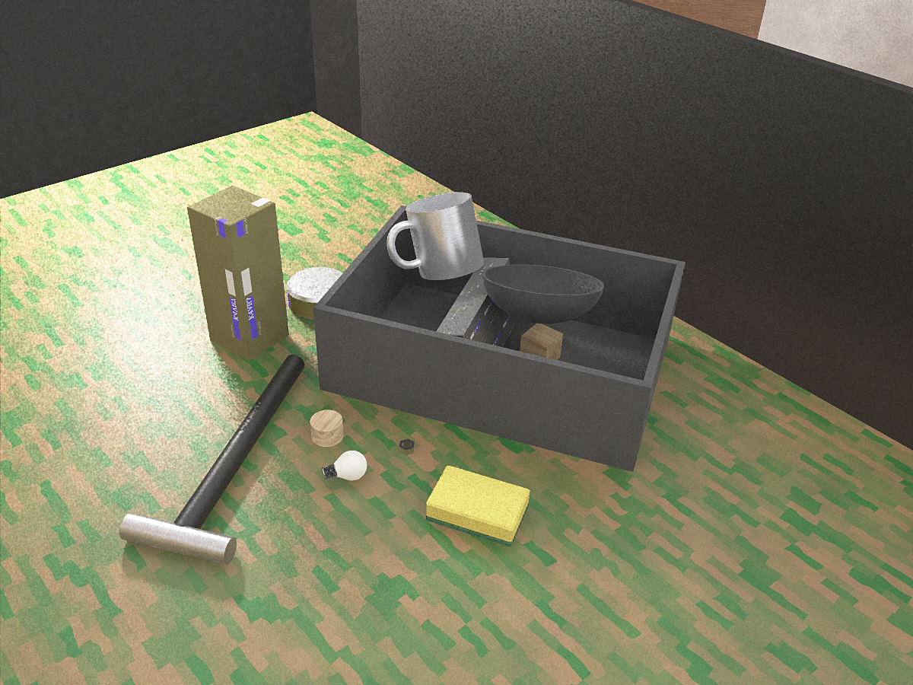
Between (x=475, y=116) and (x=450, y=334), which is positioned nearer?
(x=450, y=334)

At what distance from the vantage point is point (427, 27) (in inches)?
61.63

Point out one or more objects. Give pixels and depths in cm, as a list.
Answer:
- cylinder (326, 428): 96.6 cm
- cube (542, 342): 107.4 cm

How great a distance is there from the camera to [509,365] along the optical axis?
93.2cm

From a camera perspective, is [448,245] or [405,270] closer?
[448,245]

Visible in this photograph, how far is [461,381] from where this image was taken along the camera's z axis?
3.176 feet

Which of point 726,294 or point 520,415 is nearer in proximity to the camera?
point 520,415

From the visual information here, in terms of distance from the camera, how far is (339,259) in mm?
1289

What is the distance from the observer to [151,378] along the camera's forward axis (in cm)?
106.0

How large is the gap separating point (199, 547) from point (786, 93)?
2.849ft

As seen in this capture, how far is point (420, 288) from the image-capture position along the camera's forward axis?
4.028 ft

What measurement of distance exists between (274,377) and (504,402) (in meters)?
0.28

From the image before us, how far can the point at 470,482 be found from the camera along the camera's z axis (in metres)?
0.90

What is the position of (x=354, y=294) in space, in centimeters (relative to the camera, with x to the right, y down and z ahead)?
(-12.4, -5.9, 106.5)

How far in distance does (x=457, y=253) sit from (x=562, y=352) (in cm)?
18.9

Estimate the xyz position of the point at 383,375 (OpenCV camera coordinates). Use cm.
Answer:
(-8.3, 3.8, 100.3)

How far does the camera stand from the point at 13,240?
4.279ft

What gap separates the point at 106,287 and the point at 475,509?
655mm
